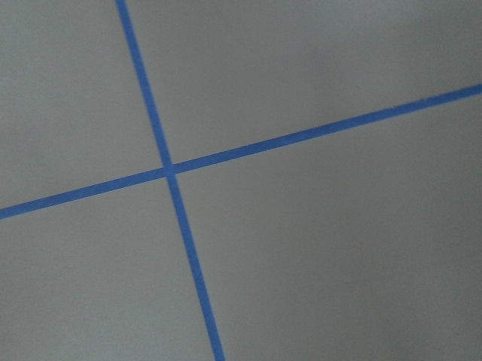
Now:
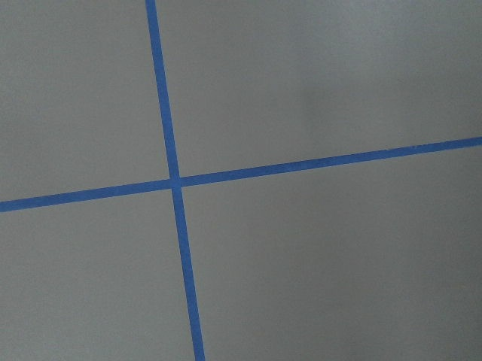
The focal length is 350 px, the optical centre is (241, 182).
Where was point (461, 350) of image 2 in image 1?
out of view
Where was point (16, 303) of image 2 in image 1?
[63, 288]
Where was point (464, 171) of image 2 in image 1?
out of view
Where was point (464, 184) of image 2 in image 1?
out of view
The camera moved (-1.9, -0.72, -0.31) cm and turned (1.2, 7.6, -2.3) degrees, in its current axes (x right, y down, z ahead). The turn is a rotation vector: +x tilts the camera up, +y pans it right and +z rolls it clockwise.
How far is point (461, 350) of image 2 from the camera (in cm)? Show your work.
In image 1: out of view, so can't triangulate
Estimated depth ≈ 39.4 cm
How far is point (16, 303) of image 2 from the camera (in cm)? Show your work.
In image 1: (63, 288)
Lens distortion: small
Corrected for the turn = (63, 288) rotated by (-1.2, -7.6, 2.3) degrees = (-6, 296)
Shift in x = -6 - 16 = -22 px
Pixels from centre = -6 - 241 = -247 px
Depth = (focal length · move right - pixels from centre · move ahead) / shift = (350 · (-1.9) - (-247) · (-0.31)) / (-22) = (-665 - 76.57) / (-22) = -741.57 / (-22) = 33.7 cm
